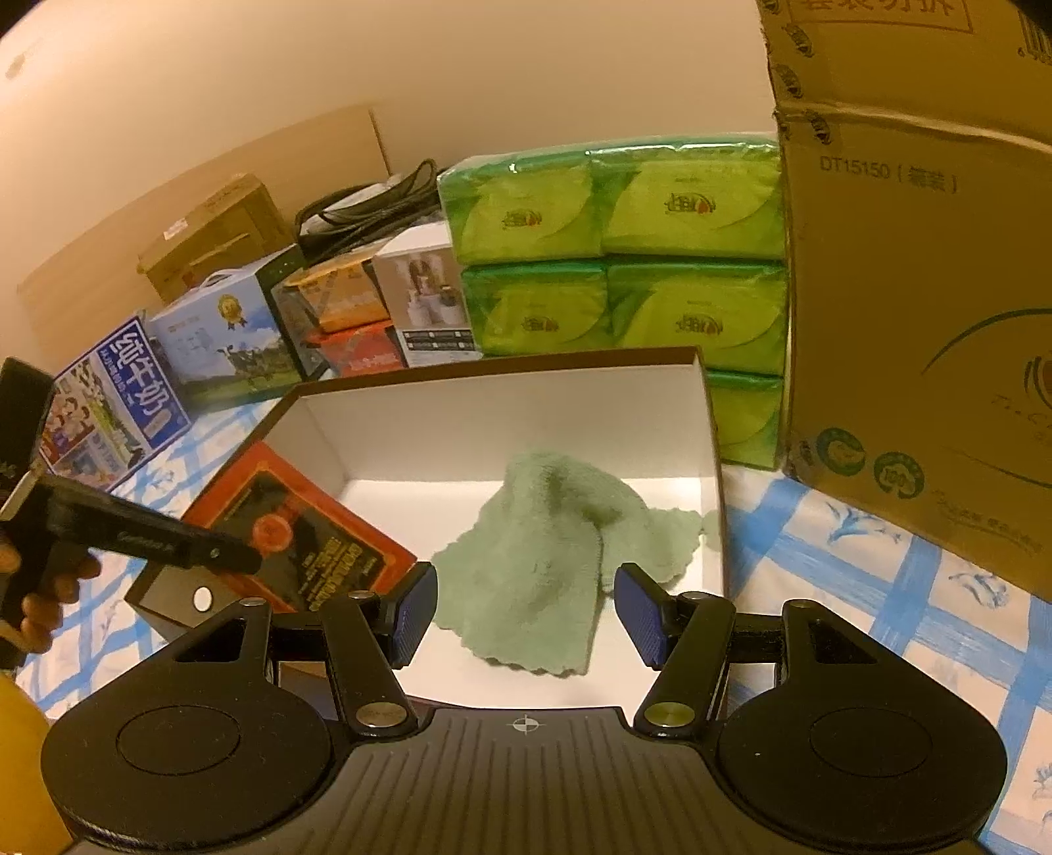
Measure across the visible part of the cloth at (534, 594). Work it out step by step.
True size ≈ 14.0 cm
Endpoints: (481, 659), (625, 483)
Size in pixels = sqrt((625 - 481)^2 + (659 - 483)^2) = 227 px
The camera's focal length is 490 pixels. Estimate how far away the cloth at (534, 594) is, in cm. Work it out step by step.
Distance = focal length * true size / size in pixels = 490 * 14.0 / 227 = 30.2 cm
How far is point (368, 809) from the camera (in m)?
0.040
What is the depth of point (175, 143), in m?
1.011
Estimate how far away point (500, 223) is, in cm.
35.2
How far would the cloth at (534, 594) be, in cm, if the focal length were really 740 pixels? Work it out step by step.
Distance = focal length * true size / size in pixels = 740 * 14.0 / 227 = 45.6 cm
